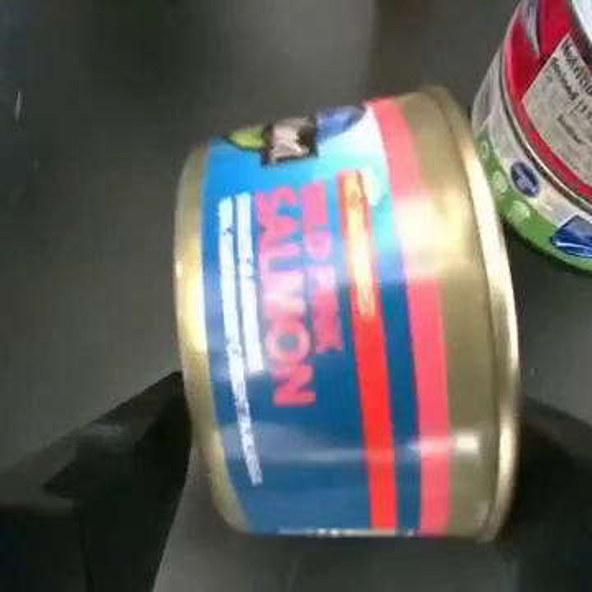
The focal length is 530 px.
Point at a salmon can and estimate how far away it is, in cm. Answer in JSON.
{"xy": [346, 306], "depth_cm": 7.0}
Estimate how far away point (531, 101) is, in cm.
11.6
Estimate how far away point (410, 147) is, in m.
0.08
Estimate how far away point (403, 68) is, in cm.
16.9
